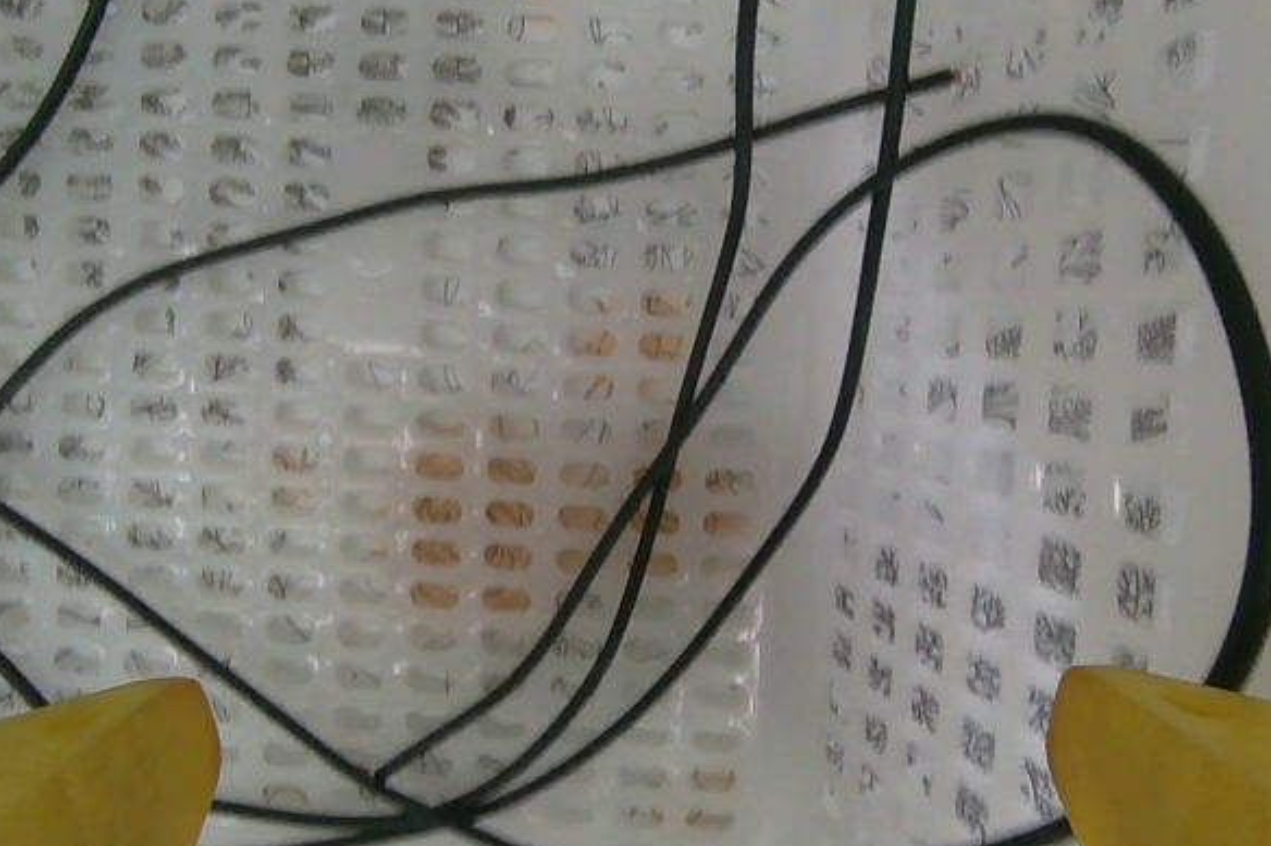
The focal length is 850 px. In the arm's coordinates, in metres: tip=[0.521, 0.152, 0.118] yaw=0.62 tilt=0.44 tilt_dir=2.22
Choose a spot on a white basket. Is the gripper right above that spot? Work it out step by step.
White basket: pixel (1032, 512)
Going straight down, the gripper lands at: (636, 557)
Error right in the picture: about 0.059 m
Error up in the picture: about 0.017 m
Picture right, in the arm's axes = (cos(yaw), sin(yaw)) = (cos(0.62), sin(0.62)) = (0.814, 0.581)
Picture up, in the arm's axes = (-sin(yaw), cos(yaw)) = (-0.581, 0.814)
Move = error right * picture right + error up * picture up = 0.059 * (0.814, 0.581) + 0.017 * (-0.581, 0.814) = (0.038, 0.048) m
Target = tip + move = (0.521, 0.152) + (0.038, 0.048) = (0.559, 0.200) m
Distance to move = sqrt(0.038^2 + 0.048^2) = 0.061 m
Lined up (within 0.02 m)? 0.061 >= 0.02, so no
